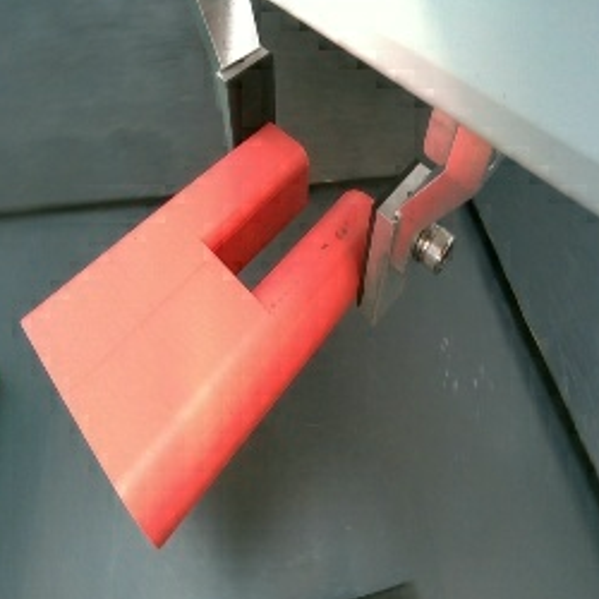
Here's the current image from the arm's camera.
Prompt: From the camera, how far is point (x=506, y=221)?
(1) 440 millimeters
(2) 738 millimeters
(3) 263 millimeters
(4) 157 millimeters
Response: 3

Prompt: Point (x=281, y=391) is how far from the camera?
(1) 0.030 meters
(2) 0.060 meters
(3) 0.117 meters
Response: 3

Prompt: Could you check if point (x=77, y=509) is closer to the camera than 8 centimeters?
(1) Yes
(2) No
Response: 2

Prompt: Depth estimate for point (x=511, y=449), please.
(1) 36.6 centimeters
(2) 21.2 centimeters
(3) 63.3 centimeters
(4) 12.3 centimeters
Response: 2

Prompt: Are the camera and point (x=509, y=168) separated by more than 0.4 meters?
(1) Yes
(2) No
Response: 2

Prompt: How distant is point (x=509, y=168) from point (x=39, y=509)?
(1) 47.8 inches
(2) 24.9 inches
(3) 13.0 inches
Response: 3

